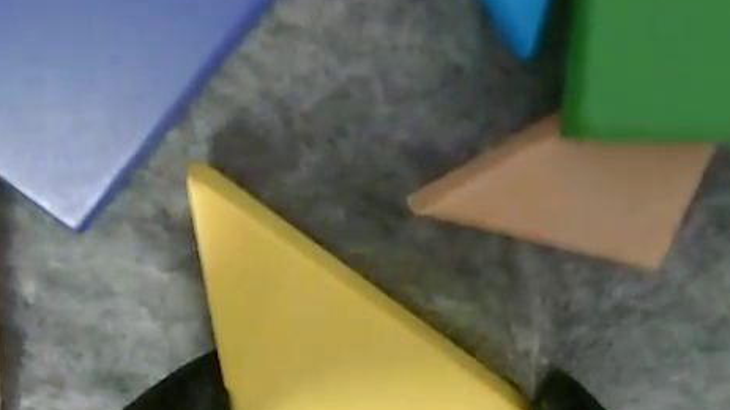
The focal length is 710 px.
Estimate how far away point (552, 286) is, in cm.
11.0
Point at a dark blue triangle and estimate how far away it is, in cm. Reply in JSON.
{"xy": [49, 49], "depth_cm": 8.8}
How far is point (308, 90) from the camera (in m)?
0.10
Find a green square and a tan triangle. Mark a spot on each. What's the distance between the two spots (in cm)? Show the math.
Green square: pixel (694, 8), depth ≈ 7.7 cm
Tan triangle: pixel (576, 190), depth ≈ 9.3 cm
Gap across the image ≈ 1.9 cm
Depth gap = 9.3 − 7.7 = 1.6 cm
Straight-line distance = √(gap across the image² + depth gap²) = √(1.9² + 1.6²) = 2.5 cm
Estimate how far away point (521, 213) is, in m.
0.10
